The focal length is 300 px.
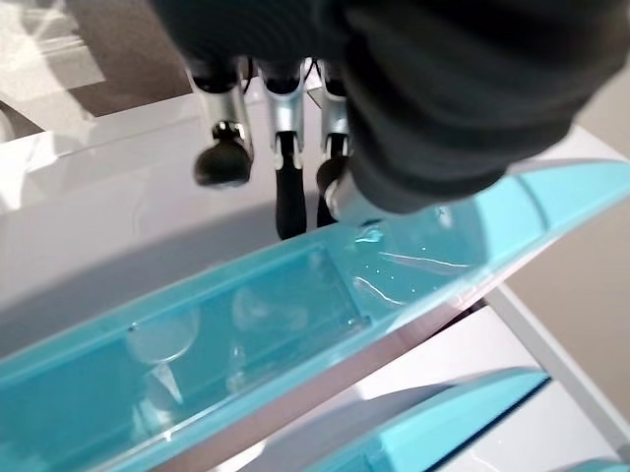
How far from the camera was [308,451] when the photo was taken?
0.557 feet

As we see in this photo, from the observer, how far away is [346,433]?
0.176 meters

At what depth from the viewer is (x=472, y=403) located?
184 mm

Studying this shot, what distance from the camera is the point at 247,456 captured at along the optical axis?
0.169 meters

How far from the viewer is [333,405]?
0.185 m

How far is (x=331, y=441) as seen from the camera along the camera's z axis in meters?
0.173

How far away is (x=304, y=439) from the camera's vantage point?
6.85 inches
